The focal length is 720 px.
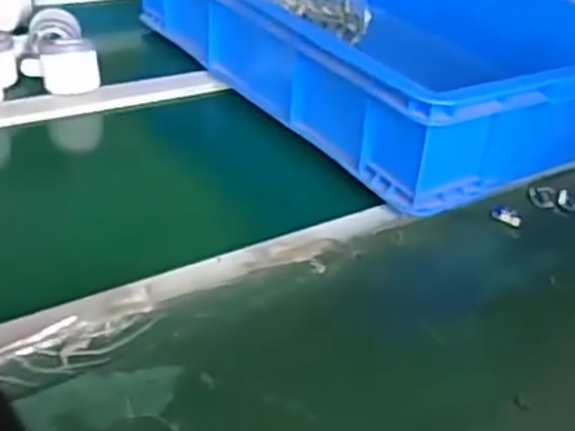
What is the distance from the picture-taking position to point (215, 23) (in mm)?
840

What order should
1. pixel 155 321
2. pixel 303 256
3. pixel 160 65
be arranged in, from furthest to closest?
pixel 160 65, pixel 303 256, pixel 155 321

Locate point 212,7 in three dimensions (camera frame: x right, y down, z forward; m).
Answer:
(-0.085, -0.239, 0.835)

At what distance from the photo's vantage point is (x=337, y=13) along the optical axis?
0.958 metres

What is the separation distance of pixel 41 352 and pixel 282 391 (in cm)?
15.3

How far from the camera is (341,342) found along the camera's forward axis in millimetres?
495

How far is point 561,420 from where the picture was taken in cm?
46.4

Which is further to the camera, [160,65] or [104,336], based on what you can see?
[160,65]

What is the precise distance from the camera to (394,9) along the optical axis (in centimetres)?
109.9

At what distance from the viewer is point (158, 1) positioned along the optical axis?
3.104ft

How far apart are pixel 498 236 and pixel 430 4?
0.544m

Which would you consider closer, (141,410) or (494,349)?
(141,410)

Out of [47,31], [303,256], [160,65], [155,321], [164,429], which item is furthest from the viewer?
[160,65]

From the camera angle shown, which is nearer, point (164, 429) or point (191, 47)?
point (164, 429)

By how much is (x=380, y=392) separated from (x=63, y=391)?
19.8 centimetres

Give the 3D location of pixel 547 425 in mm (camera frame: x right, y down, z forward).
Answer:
(170, 138, 461)

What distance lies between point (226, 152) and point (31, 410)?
471 millimetres

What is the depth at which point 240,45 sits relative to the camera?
80.7 cm

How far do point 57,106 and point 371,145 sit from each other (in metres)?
0.358

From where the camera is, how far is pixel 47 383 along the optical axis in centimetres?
45.7

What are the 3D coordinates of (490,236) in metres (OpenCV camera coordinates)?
(0.181, 0.019, 0.630)

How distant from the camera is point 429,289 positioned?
1.864 ft

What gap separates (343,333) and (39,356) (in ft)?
0.647
